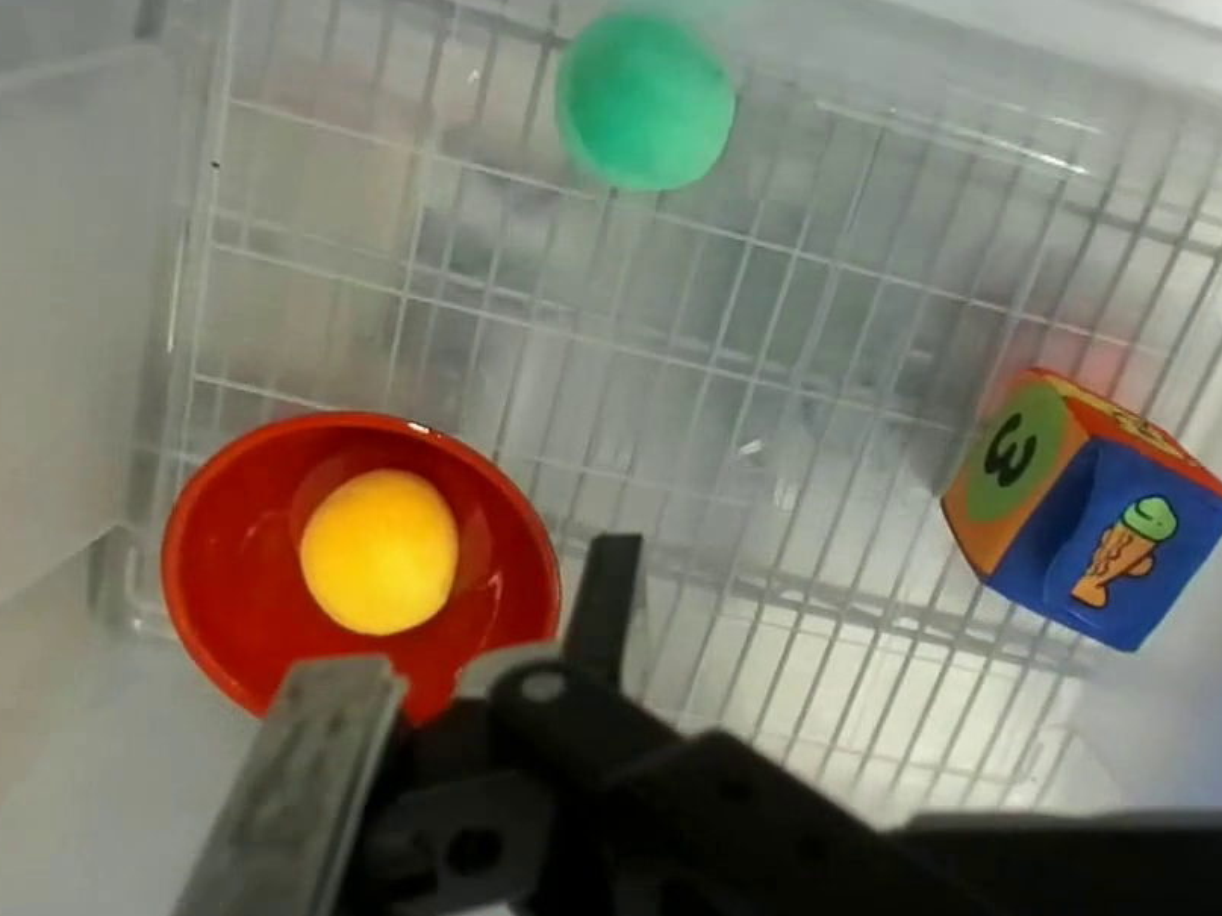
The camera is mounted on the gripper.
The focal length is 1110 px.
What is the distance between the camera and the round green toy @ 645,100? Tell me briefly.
0.378 metres, roughly.

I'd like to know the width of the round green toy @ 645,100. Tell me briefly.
Around 0.062 metres across.

